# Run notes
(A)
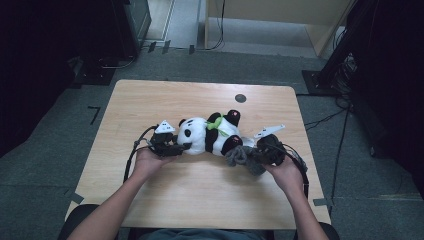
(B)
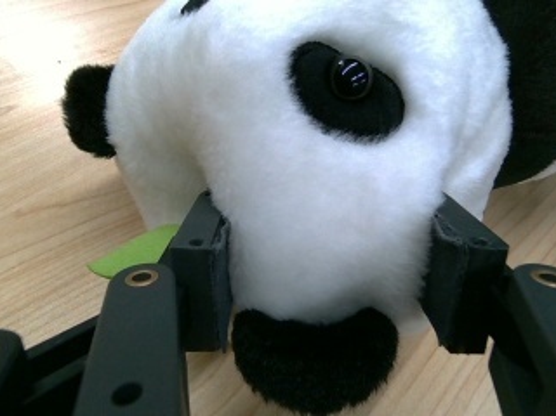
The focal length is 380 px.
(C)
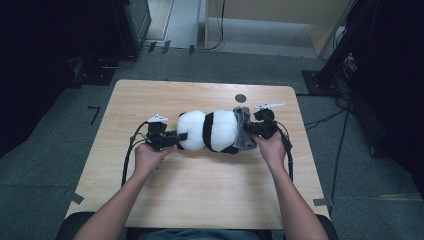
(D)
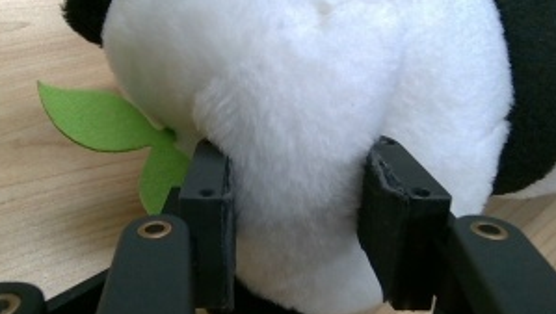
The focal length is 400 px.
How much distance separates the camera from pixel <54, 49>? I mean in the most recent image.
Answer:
About 6.6 inches.
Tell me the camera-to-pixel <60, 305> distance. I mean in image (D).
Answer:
2.5 inches or so.
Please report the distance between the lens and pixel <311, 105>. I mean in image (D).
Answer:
That's 4.0 inches.
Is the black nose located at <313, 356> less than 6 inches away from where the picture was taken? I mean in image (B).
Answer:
Yes
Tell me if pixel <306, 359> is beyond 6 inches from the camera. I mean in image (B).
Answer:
No
